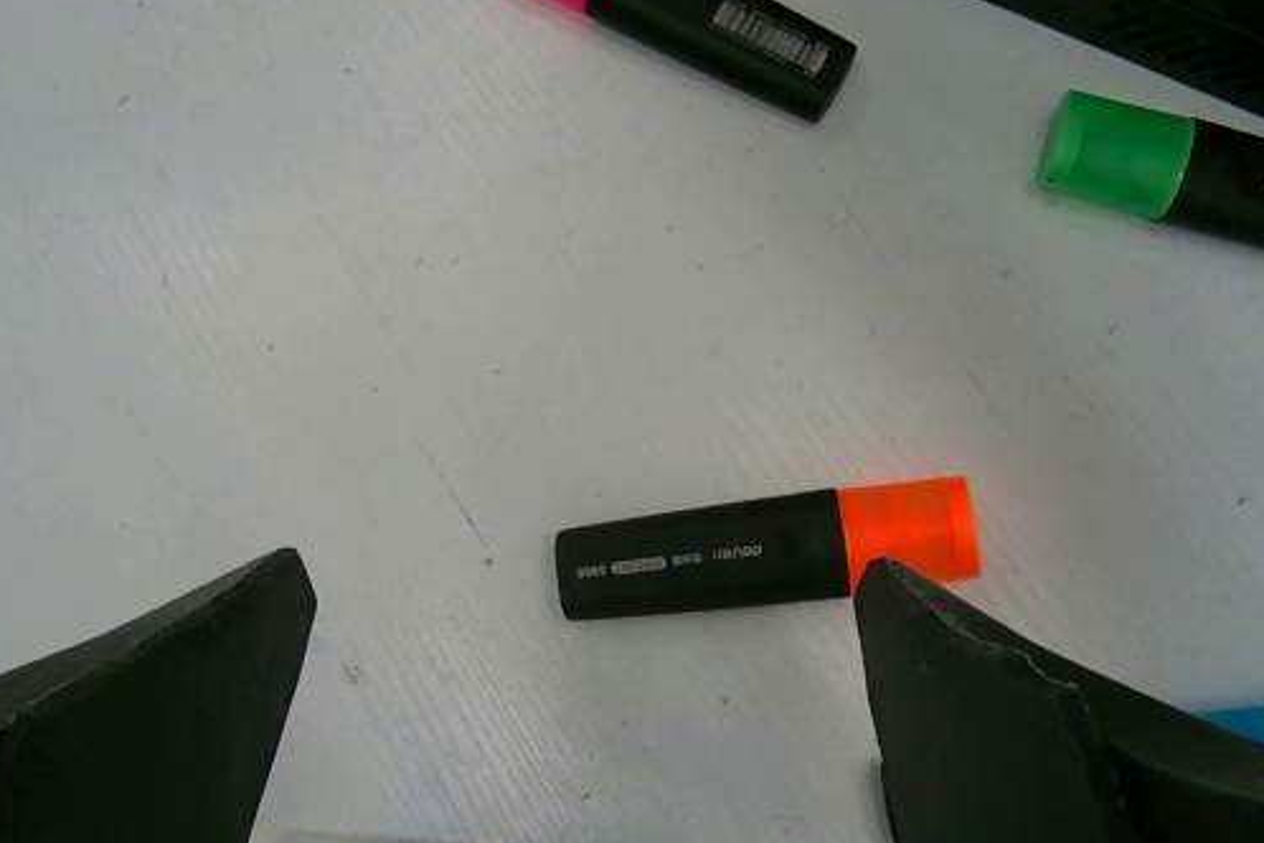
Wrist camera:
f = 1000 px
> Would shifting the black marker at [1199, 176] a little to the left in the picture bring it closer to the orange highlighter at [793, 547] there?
yes
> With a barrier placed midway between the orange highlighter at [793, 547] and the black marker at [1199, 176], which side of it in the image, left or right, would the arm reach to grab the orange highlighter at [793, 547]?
left
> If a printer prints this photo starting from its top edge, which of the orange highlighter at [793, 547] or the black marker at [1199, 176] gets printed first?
the black marker
